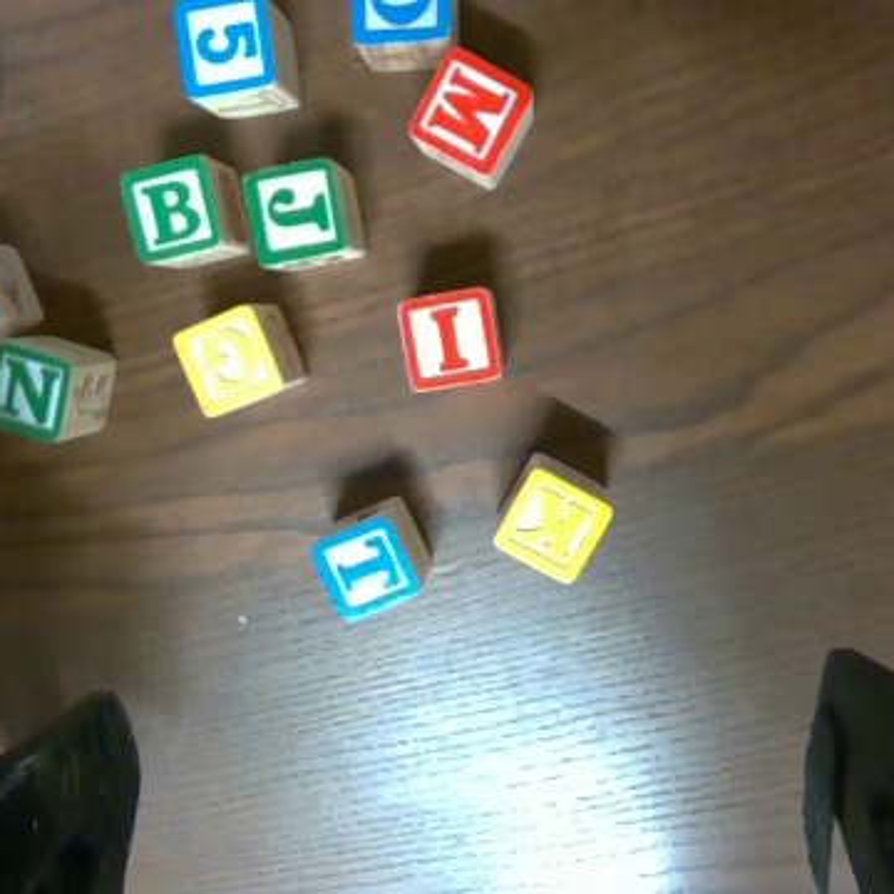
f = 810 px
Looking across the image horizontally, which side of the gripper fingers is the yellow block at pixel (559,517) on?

right

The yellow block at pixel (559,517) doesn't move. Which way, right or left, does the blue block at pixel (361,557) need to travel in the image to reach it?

right

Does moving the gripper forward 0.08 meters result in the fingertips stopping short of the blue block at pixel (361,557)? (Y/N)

Y

